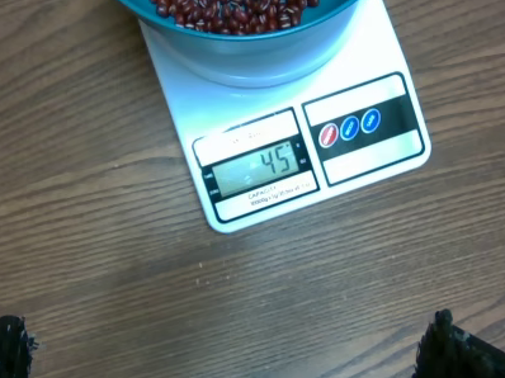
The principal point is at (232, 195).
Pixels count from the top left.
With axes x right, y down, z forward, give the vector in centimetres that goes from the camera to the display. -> 2.3, -1.9, 26.0
